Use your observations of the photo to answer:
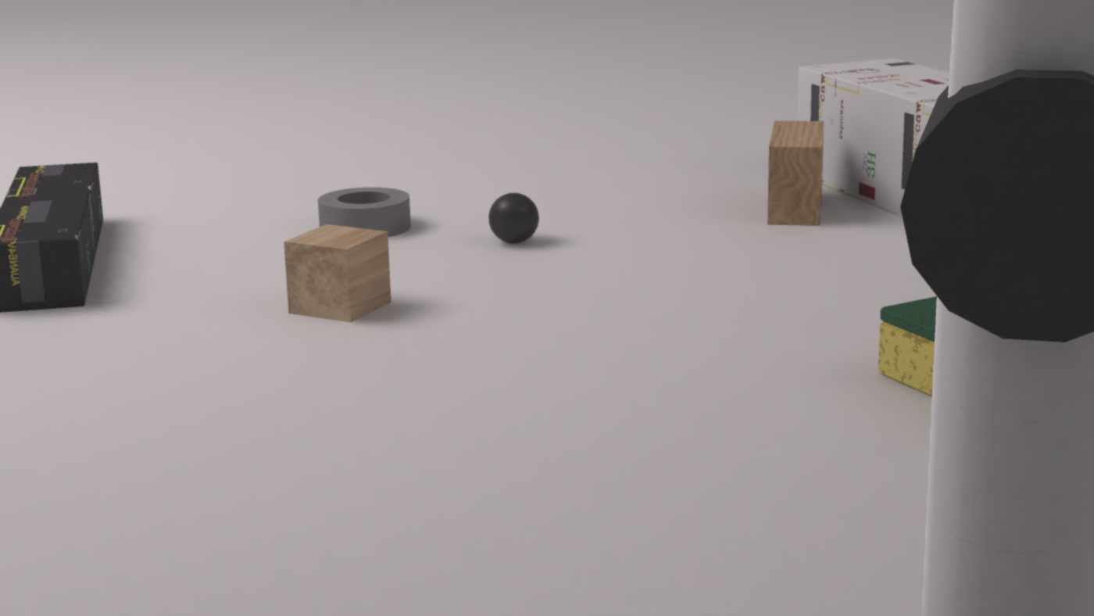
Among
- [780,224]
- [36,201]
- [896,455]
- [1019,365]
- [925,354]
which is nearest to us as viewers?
[1019,365]

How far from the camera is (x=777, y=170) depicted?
1.03m

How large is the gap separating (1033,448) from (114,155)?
979 mm

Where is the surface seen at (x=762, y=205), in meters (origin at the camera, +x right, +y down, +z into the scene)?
(0.135, -0.064, 1.091)

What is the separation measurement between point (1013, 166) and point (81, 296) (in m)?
0.63

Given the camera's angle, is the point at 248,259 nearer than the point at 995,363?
No

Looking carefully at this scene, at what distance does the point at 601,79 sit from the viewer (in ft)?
5.07

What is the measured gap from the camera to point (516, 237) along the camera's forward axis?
3.296 feet

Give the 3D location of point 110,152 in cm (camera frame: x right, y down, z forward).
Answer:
(-32.2, -11.4, 128.5)

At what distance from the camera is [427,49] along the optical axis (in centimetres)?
173.1

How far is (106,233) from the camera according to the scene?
105.8 cm

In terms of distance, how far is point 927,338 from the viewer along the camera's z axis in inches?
29.53

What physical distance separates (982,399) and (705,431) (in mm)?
318

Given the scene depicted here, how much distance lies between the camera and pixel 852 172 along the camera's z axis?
3.623ft

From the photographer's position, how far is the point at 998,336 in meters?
0.39

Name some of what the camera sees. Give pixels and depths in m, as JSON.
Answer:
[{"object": "block", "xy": [795, 173], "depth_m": 1.034}, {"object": "cube", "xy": [337, 272], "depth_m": 0.872}]

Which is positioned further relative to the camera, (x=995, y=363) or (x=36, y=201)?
(x=36, y=201)

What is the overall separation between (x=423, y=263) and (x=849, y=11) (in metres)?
1.08
